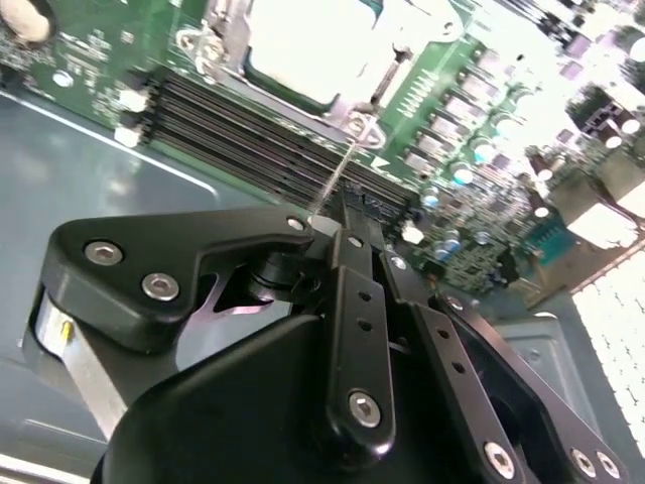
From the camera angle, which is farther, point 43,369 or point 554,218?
point 554,218

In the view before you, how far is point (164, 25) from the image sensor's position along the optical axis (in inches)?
6.67

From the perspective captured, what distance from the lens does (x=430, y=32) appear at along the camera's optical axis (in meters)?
0.156

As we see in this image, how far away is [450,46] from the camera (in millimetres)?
160

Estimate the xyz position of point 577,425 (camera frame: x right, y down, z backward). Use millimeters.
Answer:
(57, 41, -87)

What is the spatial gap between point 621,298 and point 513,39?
118mm

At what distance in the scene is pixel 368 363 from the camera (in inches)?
2.82

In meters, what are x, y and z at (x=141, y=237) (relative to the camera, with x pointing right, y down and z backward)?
(-0.036, -0.001, -0.080)

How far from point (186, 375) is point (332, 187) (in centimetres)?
15.8

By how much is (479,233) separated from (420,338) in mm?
149

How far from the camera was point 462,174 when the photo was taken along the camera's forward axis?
189 mm

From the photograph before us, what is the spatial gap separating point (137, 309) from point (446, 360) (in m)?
0.060

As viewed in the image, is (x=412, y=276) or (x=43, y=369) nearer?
(x=43, y=369)

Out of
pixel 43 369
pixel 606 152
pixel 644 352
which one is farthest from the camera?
pixel 606 152

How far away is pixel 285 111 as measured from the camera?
0.186 m

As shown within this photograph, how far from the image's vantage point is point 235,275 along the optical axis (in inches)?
4.26

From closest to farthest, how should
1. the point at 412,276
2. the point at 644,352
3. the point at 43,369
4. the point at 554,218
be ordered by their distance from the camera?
the point at 43,369 → the point at 412,276 → the point at 644,352 → the point at 554,218

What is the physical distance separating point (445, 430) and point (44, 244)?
0.158 metres

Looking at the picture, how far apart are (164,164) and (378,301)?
160 mm

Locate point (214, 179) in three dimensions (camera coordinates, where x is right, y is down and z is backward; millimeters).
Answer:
(-58, -33, -218)

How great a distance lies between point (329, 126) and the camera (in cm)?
18.7

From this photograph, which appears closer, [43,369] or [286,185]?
[43,369]

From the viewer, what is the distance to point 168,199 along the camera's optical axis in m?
0.198
